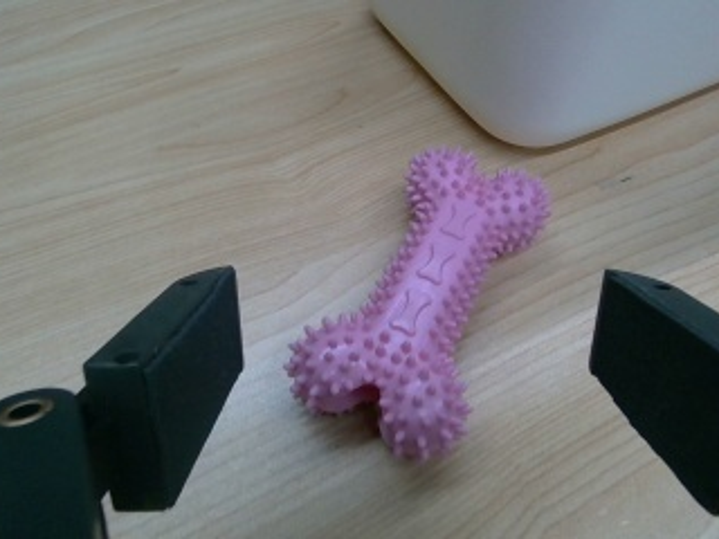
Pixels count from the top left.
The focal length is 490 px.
What depth would a depth sensor at the camera report for the bin at (614, 68) in m? No need to be exact.
0.19 m
Guess how far the bone at (423, 297) is from the lens. Answer in m. No need to be exact.
0.16 m
If you measured from the camera, how much farther would pixel (410, 70) be than pixel (623, 216) in m? No need to be exact.
0.05 m
Is the camera closer to pixel (450, 46) than to pixel (412, 57)? (Y/N)
Y
How far off is the bone at (423, 297) from pixel (216, 108) in m? No need to be exact.
0.16 m
